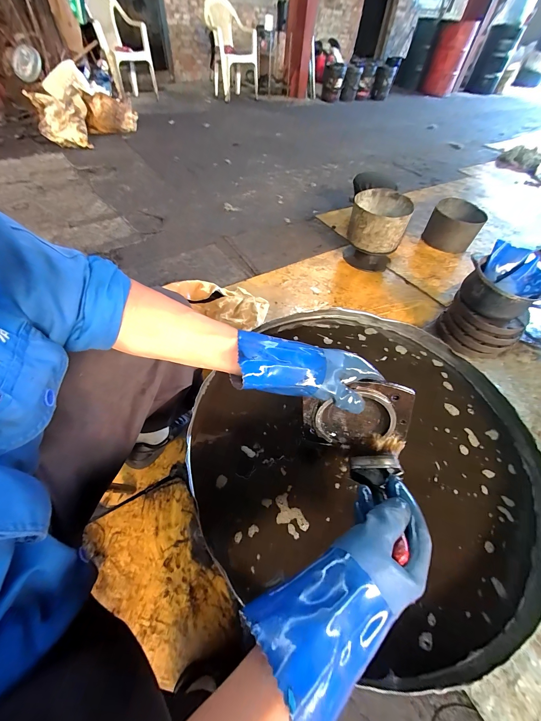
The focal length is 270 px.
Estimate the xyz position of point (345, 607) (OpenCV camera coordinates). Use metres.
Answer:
(0.061, 0.202, 0.221)

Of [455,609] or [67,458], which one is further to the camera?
[67,458]

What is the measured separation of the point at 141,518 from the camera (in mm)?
714

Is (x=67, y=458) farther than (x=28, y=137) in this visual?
No

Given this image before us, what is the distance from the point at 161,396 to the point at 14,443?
0.253m

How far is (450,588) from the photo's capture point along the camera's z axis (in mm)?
353

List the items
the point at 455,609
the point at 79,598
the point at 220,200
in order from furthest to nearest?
the point at 220,200
the point at 455,609
the point at 79,598

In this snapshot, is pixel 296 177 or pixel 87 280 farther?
pixel 296 177

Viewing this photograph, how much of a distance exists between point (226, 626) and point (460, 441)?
0.635m

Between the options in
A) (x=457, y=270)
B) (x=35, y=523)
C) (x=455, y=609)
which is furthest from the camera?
(x=457, y=270)

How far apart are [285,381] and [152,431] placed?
1.568 ft

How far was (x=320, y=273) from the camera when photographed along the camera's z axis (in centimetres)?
139.2

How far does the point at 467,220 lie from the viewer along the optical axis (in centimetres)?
141.5

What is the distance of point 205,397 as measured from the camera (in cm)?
55.0

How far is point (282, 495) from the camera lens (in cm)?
40.7

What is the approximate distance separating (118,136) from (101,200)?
838mm

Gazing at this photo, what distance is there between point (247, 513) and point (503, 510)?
39.1 cm

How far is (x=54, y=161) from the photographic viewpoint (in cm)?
175.8

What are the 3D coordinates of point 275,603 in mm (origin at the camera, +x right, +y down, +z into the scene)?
(4, 202, 224)

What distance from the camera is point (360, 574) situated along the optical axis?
0.784ft

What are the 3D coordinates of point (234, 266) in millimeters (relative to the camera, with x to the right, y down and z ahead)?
(-188, -491, 1412)

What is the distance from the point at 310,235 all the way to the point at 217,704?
1.736 metres

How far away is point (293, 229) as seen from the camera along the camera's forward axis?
63.39 inches
